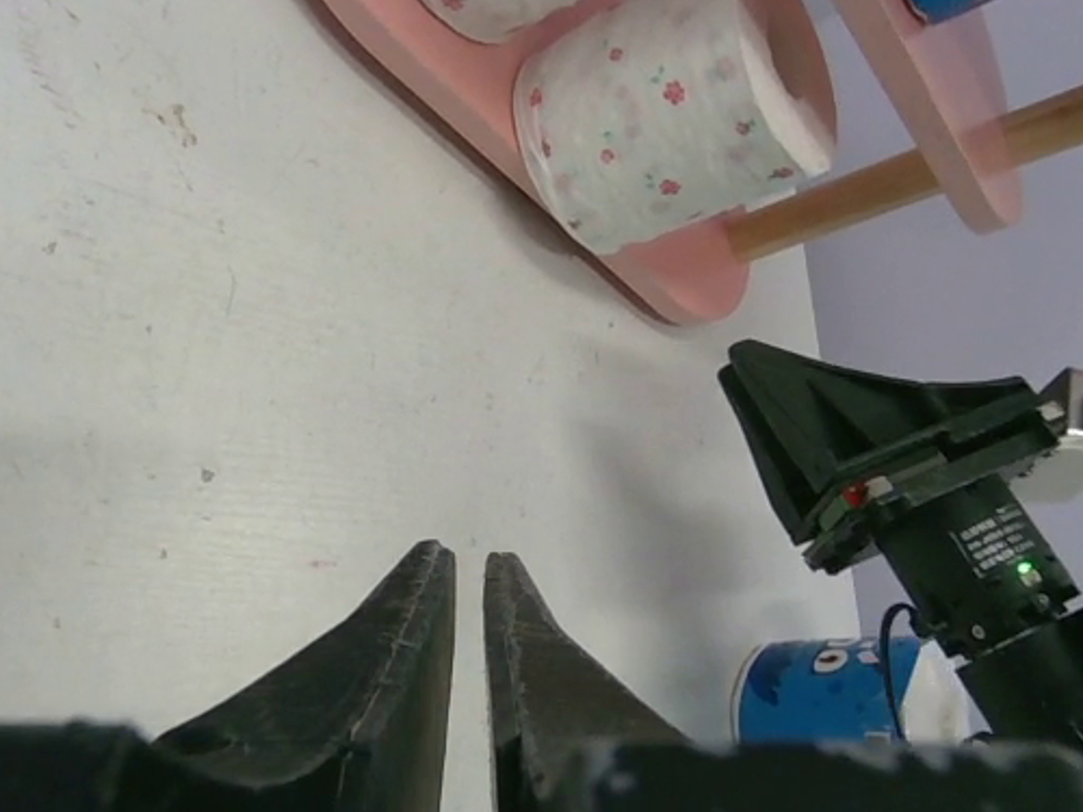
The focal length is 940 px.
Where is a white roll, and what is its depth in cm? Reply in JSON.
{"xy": [674, 107], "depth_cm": 39.4}
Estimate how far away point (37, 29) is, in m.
0.299
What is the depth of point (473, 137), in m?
0.437
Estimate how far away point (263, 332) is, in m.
0.345
